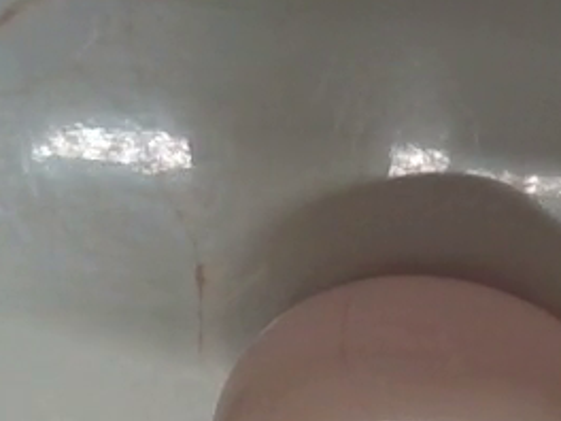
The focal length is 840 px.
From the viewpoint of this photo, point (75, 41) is 9.1 cm away.
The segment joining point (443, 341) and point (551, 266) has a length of 1.8 cm.
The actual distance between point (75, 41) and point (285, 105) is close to 2.2 cm.
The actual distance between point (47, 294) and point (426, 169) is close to 5.2 cm.
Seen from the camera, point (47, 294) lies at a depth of 11.1 cm.
